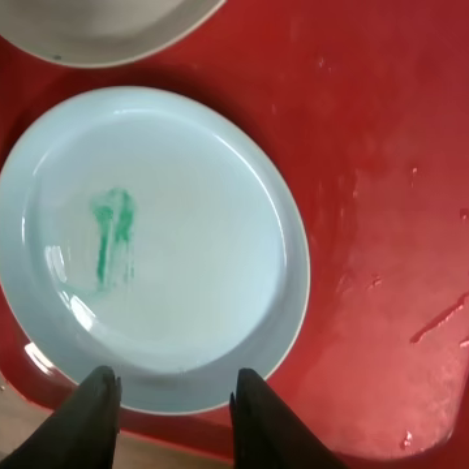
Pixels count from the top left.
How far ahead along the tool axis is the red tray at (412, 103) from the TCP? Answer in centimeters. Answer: about 12.4 centimeters
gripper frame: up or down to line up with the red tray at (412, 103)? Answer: up
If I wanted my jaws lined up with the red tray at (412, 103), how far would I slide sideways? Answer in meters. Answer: 0.107 meters right
